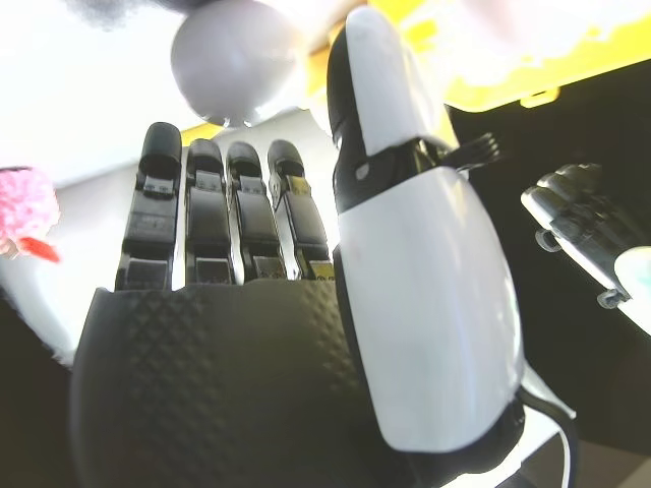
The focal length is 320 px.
1. Estimate the distance between the camera and pixel x=67, y=245. [centimeters] No need to be exact. Use a full sentence.
From the lens, pixel x=67, y=245 is about 36 centimetres away.
2. Can you tell if pixel x=68, y=281 is more than 77 centimetres away from the camera? Write 1 for yes and 0 for no.
0
3. Tell me the distance from the viewpoint to pixel x=12, y=195. [centimeters] No need to be exact. Use a full sentence.
The photo places pixel x=12, y=195 at a depth of 20 centimetres.
4. What depth does the camera see pixel x=304, y=140 at? [centimeters] No need to be exact. Use a full sentence.
Pixel x=304, y=140 appears at a camera distance of 42 centimetres.
5. What's the distance from my viewpoint to pixel x=11, y=296? [centimeters] No need to be exact. Use a full sentence.
In camera coordinates, pixel x=11, y=296 has a depth of 35 centimetres.
6. What is the depth value of pixel x=3, y=184? [centimeters] No need to be exact. Use a full sentence.
The camera sees pixel x=3, y=184 at a depth of 19 centimetres.
